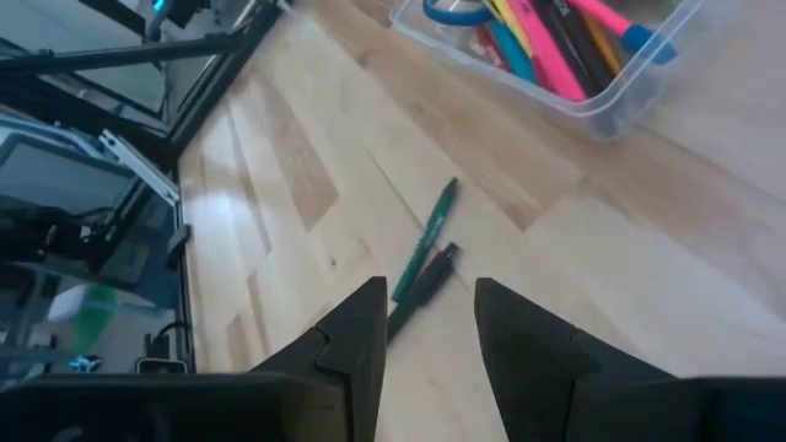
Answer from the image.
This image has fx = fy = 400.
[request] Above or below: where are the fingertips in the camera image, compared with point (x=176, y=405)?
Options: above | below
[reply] above
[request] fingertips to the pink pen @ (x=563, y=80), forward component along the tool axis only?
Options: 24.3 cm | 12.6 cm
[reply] 12.6 cm
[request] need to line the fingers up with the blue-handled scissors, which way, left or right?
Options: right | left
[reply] right
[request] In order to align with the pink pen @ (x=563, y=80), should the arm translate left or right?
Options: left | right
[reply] right
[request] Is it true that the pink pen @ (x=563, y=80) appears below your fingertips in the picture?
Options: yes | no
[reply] no
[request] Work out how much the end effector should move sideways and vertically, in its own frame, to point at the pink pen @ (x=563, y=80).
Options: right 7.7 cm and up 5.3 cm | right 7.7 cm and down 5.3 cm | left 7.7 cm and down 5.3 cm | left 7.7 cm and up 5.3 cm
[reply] right 7.7 cm and up 5.3 cm
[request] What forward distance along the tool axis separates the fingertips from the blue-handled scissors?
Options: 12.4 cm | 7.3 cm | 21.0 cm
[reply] 21.0 cm
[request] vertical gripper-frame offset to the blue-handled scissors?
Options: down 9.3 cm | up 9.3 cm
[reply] up 9.3 cm
